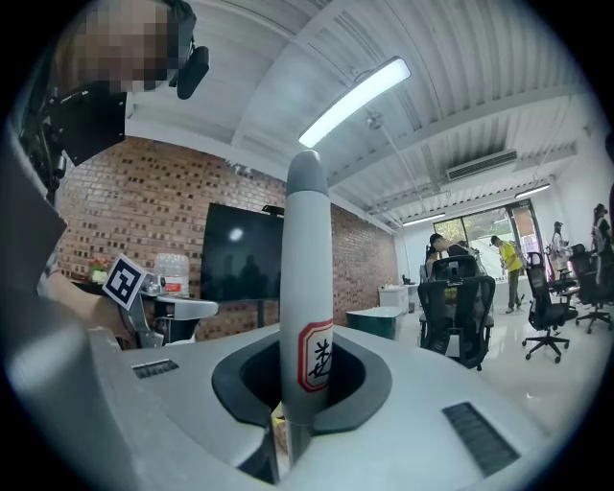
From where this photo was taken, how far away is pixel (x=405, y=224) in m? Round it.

About 4.2 m from the camera.

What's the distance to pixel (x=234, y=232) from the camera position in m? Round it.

The depth is 1.1 m.

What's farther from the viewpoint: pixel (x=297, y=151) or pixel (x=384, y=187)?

Pixel (x=384, y=187) is more distant.

